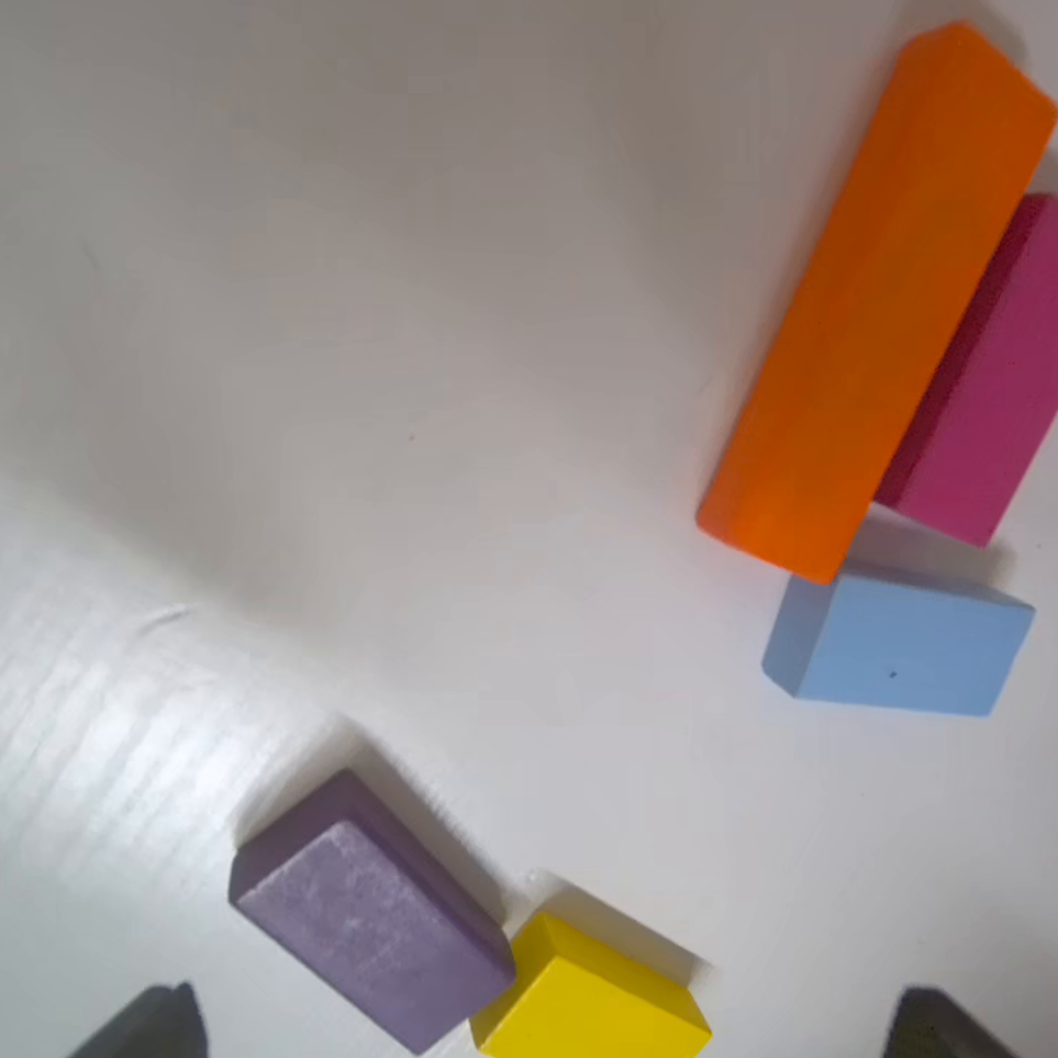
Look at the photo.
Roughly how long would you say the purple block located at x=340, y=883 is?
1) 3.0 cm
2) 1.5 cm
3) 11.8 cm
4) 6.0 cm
4)
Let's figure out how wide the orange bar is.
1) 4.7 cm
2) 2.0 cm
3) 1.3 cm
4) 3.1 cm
4)
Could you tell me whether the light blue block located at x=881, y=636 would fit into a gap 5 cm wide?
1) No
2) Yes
2)
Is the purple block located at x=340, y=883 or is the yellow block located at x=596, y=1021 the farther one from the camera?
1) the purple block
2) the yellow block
2)
